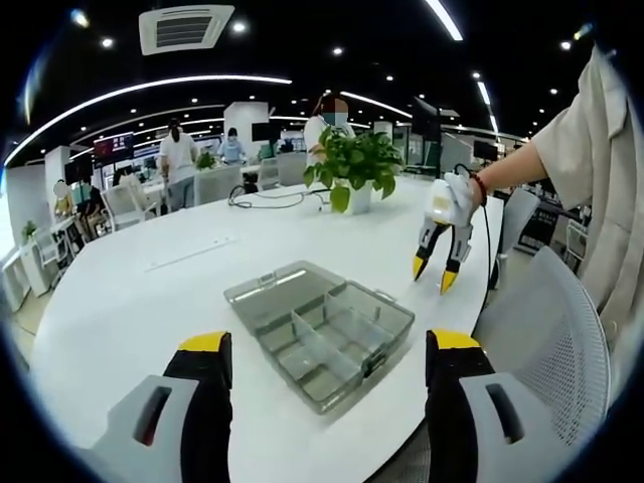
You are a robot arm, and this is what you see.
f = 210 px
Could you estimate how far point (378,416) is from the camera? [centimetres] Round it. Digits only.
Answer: 16
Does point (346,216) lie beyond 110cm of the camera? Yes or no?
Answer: no
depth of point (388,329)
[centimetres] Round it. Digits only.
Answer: 27
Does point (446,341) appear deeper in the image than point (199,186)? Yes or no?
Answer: no
